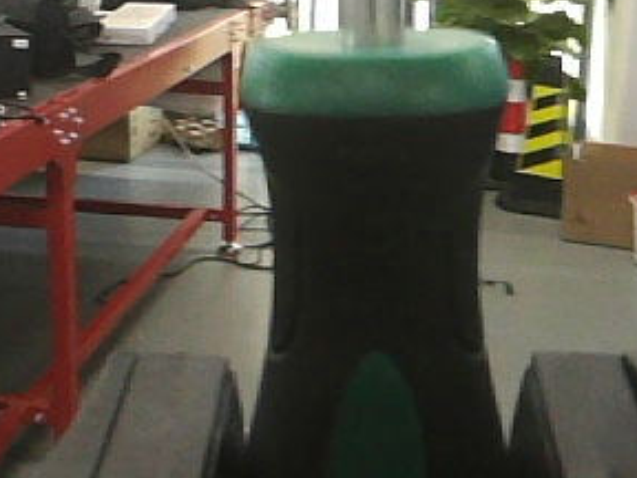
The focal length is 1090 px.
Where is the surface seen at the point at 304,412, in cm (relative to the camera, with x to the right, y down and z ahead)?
(-0.1, 1.5, 9.8)

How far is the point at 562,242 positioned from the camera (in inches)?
141.84

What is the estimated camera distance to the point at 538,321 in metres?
2.977

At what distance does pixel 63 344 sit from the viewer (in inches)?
85.77

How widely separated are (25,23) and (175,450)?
2200 mm

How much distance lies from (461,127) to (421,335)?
0.063 ft

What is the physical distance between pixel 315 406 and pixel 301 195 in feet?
0.061

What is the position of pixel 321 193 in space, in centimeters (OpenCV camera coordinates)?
(0.0, -0.4, 9.9)

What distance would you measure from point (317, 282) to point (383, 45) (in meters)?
0.022

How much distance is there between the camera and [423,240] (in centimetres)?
10.0

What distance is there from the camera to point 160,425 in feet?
0.315

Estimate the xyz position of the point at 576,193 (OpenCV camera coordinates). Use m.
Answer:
(0.846, -0.147, 3.557)

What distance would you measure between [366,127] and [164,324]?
2.890 m

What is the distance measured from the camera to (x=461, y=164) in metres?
0.099

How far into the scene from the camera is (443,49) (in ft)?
0.322

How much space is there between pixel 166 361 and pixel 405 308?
0.078 feet

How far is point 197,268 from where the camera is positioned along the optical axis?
10.935ft

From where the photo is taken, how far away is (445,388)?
99 millimetres
